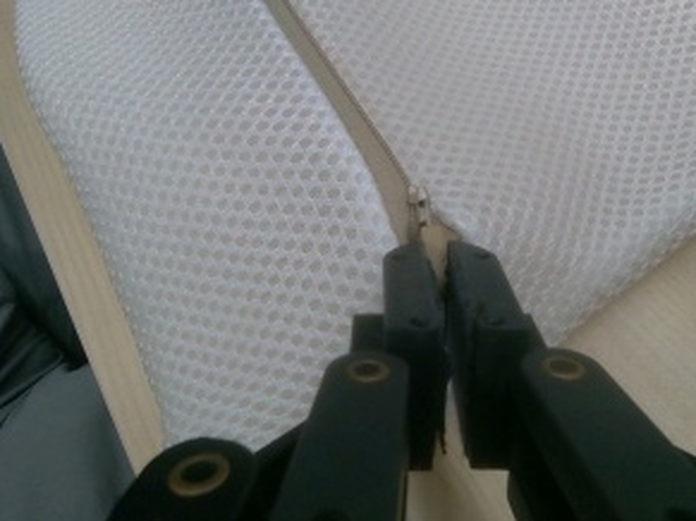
Which is the far one, the spot at pixel (13, 235) or the spot at pixel (132, 362)?
=> the spot at pixel (13, 235)
please estimate depth for the spot at pixel (642, 266)
[centimeters] A rough figure will do.
=> 13 cm
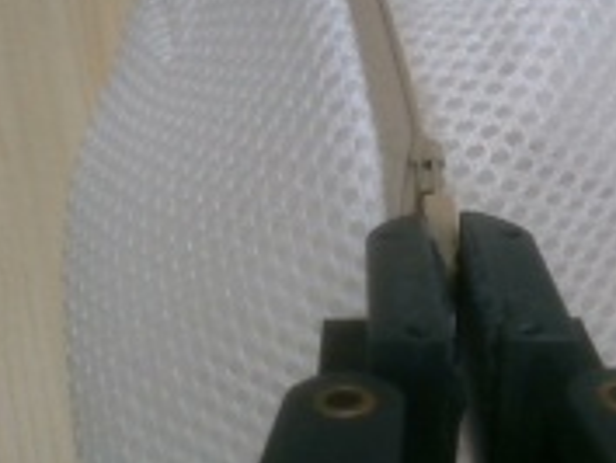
Which is the far one, the spot at pixel (50, 450) or the spot at pixel (314, 443)?
=> the spot at pixel (50, 450)
please estimate depth for the spot at pixel (367, 381)
[centimeters] A rough figure will do.
=> 7 cm
